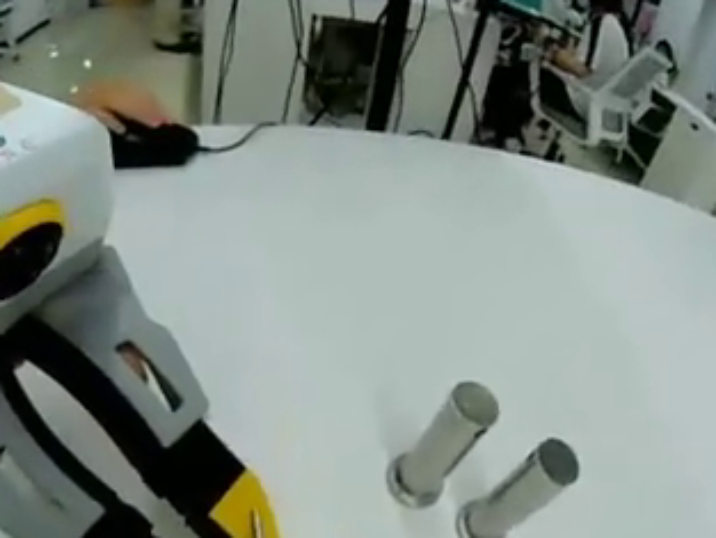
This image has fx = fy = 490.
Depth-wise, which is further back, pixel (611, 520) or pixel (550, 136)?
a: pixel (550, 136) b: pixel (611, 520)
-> a
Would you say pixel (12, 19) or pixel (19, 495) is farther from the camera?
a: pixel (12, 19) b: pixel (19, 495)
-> a
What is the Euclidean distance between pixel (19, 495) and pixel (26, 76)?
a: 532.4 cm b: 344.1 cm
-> b
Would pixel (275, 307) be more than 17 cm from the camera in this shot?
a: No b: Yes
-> b
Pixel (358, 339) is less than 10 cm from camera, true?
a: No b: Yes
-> a
